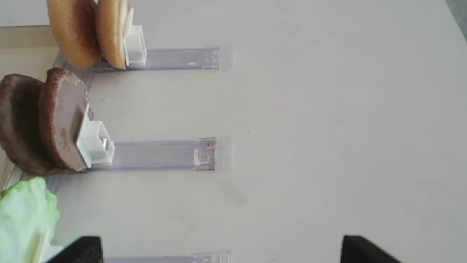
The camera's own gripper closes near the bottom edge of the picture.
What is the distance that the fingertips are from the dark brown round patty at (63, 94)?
279 mm
